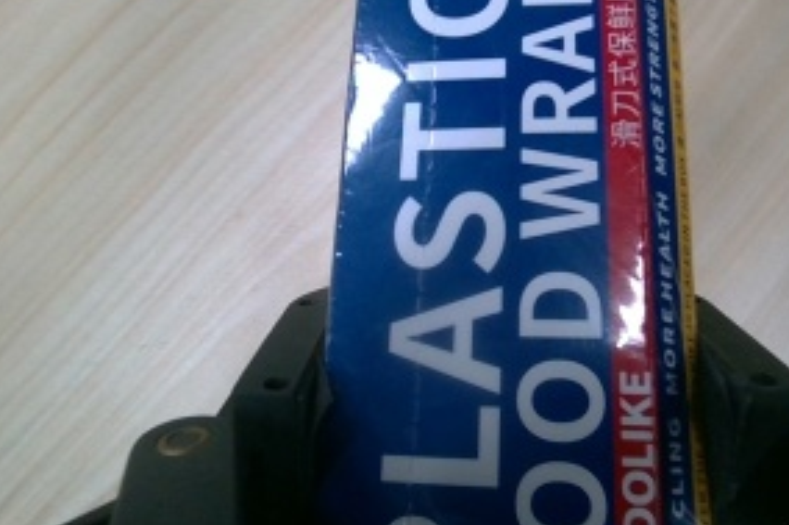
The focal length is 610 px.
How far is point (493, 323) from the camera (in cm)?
8.0
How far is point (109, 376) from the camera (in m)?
0.222
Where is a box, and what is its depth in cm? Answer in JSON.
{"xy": [512, 504], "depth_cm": 7.4}
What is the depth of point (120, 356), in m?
0.222
